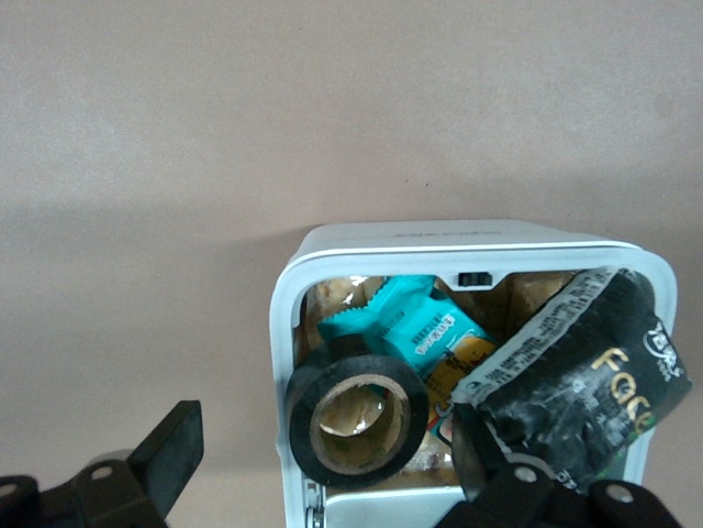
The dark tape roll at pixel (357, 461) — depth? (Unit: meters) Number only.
0.159
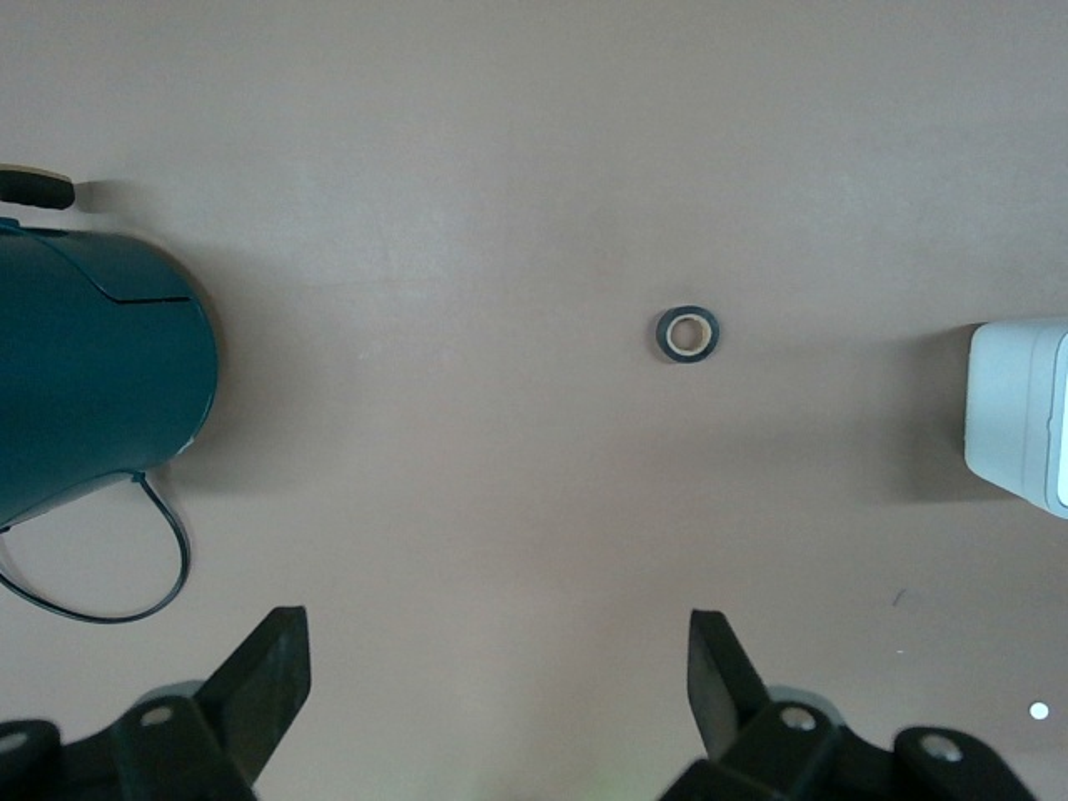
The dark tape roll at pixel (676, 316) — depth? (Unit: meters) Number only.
0.589
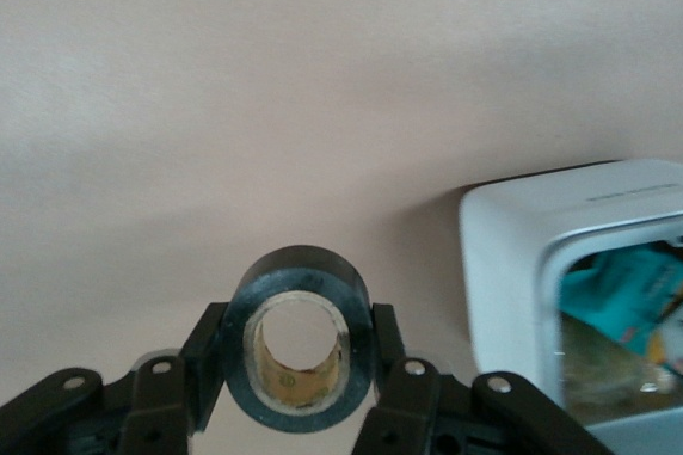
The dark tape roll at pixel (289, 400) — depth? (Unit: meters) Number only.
0.148
